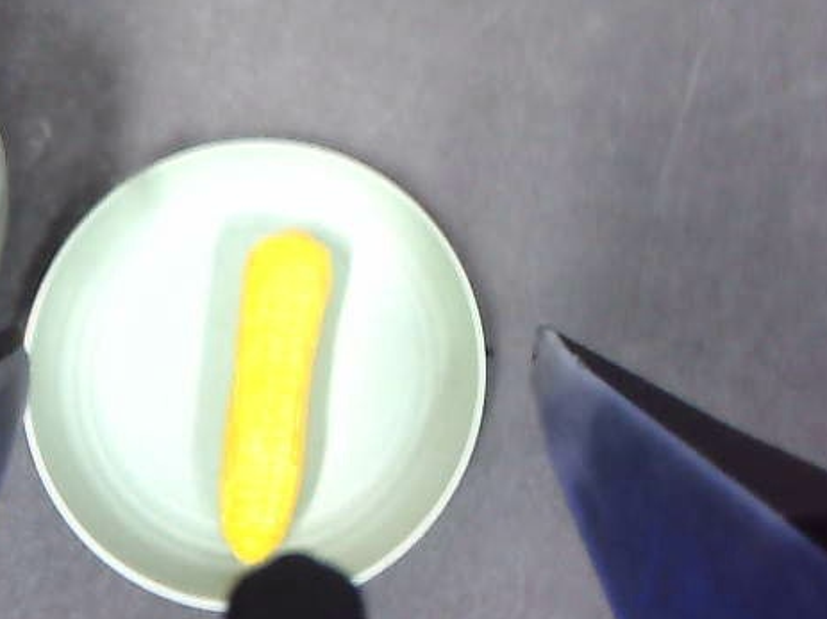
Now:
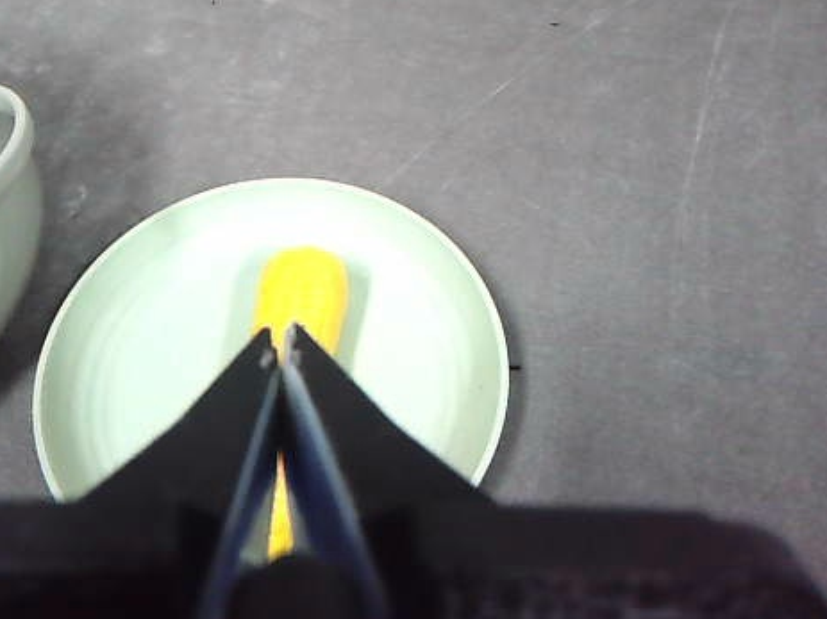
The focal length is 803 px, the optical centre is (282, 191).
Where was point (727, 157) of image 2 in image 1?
[716, 118]
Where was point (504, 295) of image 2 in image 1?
[483, 270]
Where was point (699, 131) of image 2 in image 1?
[693, 83]
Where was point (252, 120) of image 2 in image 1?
[226, 44]
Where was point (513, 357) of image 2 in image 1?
[488, 345]
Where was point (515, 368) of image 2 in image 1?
[488, 355]
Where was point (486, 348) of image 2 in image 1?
[464, 344]
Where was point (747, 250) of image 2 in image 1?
[720, 229]
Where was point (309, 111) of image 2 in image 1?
[289, 35]
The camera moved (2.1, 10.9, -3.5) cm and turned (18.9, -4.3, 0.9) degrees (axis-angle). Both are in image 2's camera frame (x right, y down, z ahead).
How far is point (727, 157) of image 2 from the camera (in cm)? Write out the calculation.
Match in image 1: (716, 118)
Lens distortion: small
Without the rotation = (716, 118) rotated by (-18.9, 4.3, -0.9) degrees = (810, 382)
Shift in y = 382 - 157 = 225 px
Pixels from centre = 382 - 191 = 191 px
Depth = (focal length * move down - pixels from centre * move ahead) / shift = (803 * 10.9 - 191 * (-3.5)) / 225 = (8752.7 - (-668.5)) / 225 = 9421.2 / 225 = 41.9 cm
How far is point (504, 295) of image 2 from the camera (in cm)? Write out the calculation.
Match in image 1: (483, 270)
Lens distortion: small
Without the rotation = (483, 270) rotated by (-18.9, 4.3, -0.9) degrees = (575, 559)
Shift in y = 559 - 295 = 264 px
Pixels from centre = 559 - 191 = 368 px
Depth = (focal length * move down - pixels from centre * move ahead) / shift = (803 * 10.9 - 368 * (-3.5)) / 264 = (8752.7 - (-1288)) / 264 = 10040.7 / 264 = 38.0 cm
